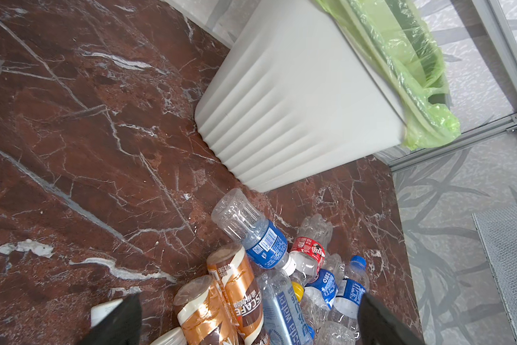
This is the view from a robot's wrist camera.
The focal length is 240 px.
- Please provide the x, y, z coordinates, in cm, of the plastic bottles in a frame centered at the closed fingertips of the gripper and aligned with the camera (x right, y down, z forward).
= (-3.9, 12.3, 19.0)
